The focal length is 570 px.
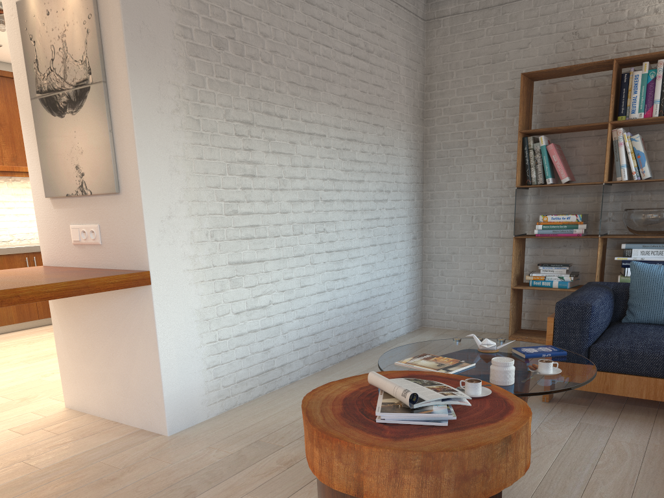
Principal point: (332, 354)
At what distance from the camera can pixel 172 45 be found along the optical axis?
2.88m

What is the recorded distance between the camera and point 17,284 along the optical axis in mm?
2499

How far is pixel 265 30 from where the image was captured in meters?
3.43

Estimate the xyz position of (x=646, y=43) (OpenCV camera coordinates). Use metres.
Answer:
(2.37, -2.34, 4.26)

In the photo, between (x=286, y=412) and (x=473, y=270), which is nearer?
(x=286, y=412)

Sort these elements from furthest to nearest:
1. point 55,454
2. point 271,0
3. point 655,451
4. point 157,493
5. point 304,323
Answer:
point 304,323 → point 271,0 → point 55,454 → point 655,451 → point 157,493

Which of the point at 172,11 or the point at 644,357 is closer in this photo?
the point at 172,11

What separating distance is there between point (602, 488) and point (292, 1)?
337 centimetres

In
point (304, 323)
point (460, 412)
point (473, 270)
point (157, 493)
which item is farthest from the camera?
point (473, 270)

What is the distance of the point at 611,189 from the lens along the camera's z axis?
460cm

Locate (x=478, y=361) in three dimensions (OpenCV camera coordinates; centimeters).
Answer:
(75, 4, 292)

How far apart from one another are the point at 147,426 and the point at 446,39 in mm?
4252

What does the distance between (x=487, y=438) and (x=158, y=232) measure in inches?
78.5

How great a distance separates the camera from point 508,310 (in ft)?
17.4

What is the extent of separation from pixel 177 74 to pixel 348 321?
7.39ft

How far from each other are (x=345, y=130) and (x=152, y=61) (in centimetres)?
179

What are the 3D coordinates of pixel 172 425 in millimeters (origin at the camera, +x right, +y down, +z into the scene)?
(-891, 396, 3165)

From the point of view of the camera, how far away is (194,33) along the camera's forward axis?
2.99 meters

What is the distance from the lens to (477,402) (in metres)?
2.21

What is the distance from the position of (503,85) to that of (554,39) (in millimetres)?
494

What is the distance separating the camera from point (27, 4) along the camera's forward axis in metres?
2.95

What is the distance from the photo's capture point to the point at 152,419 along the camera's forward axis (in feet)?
10.5

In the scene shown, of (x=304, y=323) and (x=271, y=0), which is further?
(x=304, y=323)
